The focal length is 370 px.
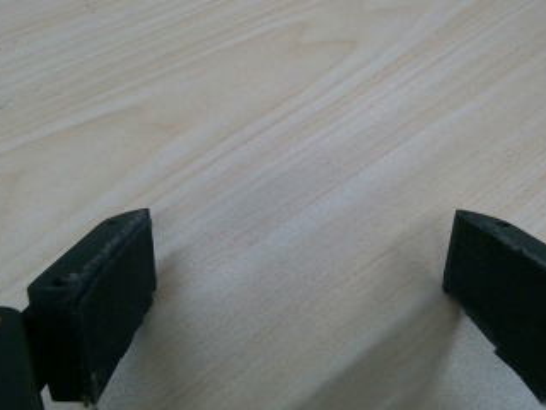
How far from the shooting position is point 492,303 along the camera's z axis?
3.09 inches

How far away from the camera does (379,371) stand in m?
0.10

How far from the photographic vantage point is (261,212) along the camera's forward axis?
0.389 feet

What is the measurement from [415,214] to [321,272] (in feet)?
0.12

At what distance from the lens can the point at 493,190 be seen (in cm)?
12.3

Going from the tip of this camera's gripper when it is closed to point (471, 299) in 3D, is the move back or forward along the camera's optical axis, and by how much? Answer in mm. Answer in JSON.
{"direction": "back", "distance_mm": 29}

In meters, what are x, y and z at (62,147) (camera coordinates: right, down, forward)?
(-0.075, -0.020, 0.129)

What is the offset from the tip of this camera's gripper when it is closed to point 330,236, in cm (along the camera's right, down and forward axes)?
(1.0, 0.2, 0.2)

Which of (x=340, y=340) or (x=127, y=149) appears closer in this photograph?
(x=340, y=340)

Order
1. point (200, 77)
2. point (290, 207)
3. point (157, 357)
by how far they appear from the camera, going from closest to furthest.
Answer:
1. point (157, 357)
2. point (290, 207)
3. point (200, 77)

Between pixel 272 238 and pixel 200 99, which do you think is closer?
pixel 272 238

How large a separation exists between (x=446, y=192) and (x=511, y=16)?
10.0 cm

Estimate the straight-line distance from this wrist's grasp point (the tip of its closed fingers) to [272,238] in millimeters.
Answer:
9

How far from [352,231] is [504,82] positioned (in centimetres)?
9.1

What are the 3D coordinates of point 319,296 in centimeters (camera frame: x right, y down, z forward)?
(1.3, 2.6, 10.7)

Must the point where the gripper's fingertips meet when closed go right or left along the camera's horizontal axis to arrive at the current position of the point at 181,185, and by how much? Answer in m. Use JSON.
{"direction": "left", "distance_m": 0.038}

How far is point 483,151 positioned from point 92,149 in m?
0.14

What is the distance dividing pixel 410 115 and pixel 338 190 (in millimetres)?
43

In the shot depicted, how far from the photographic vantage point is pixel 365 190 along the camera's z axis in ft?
0.40

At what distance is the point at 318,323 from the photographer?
0.10 metres

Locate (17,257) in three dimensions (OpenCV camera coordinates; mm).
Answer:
(-78, 16, 111)

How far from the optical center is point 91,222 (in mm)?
117

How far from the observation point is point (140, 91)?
14.1 centimetres

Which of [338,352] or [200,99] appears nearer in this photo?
[338,352]

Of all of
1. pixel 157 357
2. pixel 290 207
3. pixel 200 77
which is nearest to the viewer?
pixel 157 357

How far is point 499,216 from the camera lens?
0.12 m
